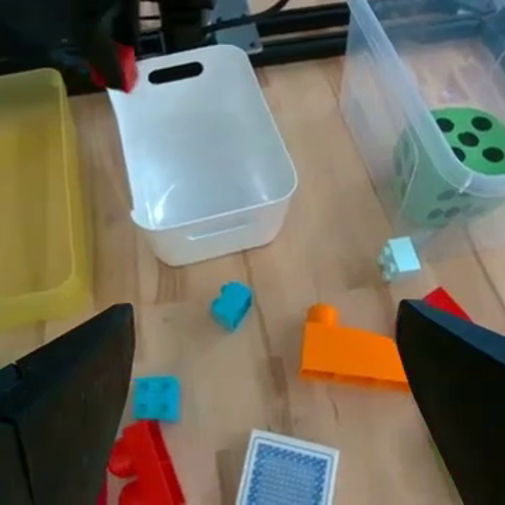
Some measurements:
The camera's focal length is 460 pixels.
Question: Does the right side of the frame lie nearer to the red block seen at [128, 68] than the left side does?
Answer: no

Question: Would sliding the red block seen at [128, 68] leftward in the image start closing the horizontal gap to the card seen at [288, 470]?
Answer: no

